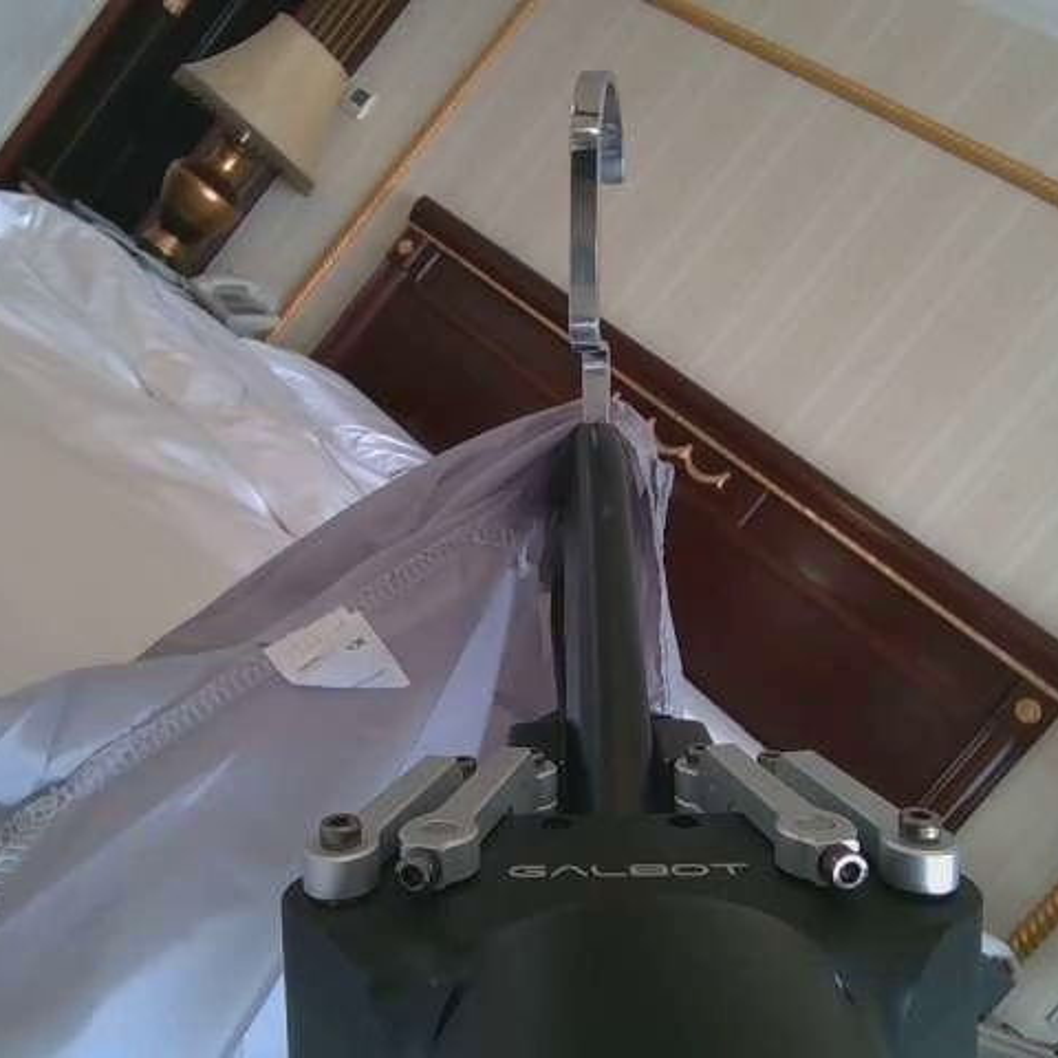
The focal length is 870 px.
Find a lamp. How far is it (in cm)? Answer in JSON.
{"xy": [274, 89], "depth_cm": 226.9}
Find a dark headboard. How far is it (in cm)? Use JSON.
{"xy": [832, 633], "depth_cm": 179.3}
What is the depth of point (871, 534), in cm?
179.6
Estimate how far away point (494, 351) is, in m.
2.20
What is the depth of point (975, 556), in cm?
178.1
